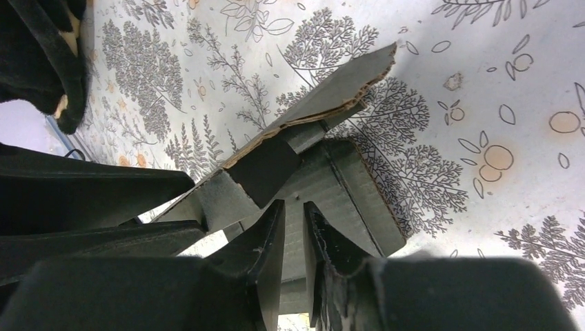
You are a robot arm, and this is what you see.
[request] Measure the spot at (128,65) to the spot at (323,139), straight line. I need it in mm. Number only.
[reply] 241
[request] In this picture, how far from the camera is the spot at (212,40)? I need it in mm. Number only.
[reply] 212
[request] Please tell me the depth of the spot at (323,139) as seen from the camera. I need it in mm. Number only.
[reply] 174
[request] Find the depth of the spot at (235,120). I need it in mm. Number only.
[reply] 221
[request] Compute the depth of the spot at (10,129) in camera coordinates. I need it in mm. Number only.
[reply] 550
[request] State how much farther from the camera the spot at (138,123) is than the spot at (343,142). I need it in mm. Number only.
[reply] 158
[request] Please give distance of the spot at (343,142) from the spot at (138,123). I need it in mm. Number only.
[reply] 256
